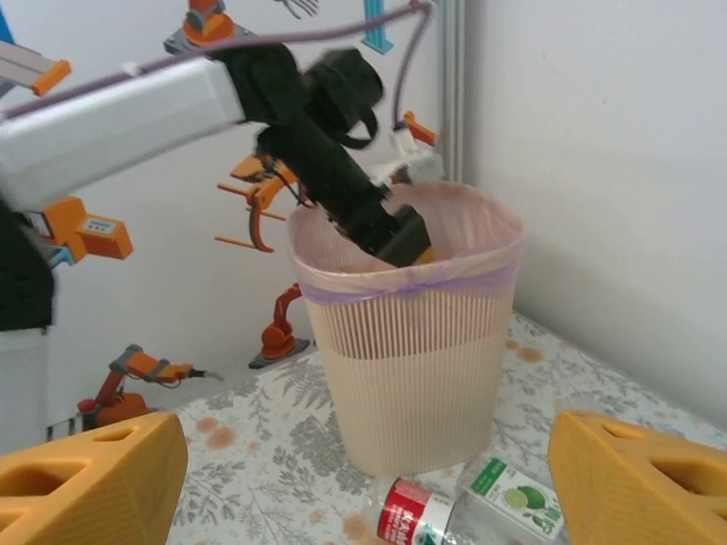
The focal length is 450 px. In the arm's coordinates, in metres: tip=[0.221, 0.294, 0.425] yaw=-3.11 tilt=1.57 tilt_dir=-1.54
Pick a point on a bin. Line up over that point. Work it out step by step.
Bin: pixel (409, 363)
Spot straight below the gripper: below the picture
Gap right in the picture ≈ 0.031 m
Gap up in the picture ≈ 0.303 m
Picture right, in the arm's axes = (cos(yaw), sin(yaw)) = (cos(-3.11), sin(-3.11)) = (-1.000, -0.032)
Picture up, in the arm's axes = (-sin(yaw), cos(yaw)) = (0.032, -1.000)
Move = gap right × picture right + gap up × picture up = 0.031 × (-1.000, -0.032) + 0.303 × (0.032, -1.000) = (-0.021, -0.304) m
Target = tip + move = (0.221, 0.294) + (-0.021, -0.304) = (0.200, -0.010) m
Length of the move = √((-0.021)² + (-0.304)²) = 0.305 m
Lined up before moving (within 0.02 m)? 0.305 ≥ 0.02, so no
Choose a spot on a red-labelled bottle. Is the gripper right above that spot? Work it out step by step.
Red-labelled bottle: pixel (414, 516)
Spot straight below the gripper: below the picture
Gap right in the picture ≈ 0.023 m
Gap up in the picture ≈ 0.218 m
Picture right, in the arm's axes = (cos(yaw), sin(yaw)) = (cos(-3.11), sin(-3.11)) = (-1.000, -0.032)
Picture up, in the arm's axes = (-sin(yaw), cos(yaw)) = (0.032, -1.000)
Move = gap right × picture right + gap up × picture up = 0.023 × (-1.000, -0.032) + 0.218 × (0.032, -1.000) = (-0.016, -0.219) m
Target = tip + move = (0.221, 0.294) + (-0.016, -0.219) = (0.205, 0.075) m
Length of the move = √((-0.016)² + (-0.219)²) = 0.220 m
Lined up (within 0.02 m)? 0.220 ≥ 0.02, so no
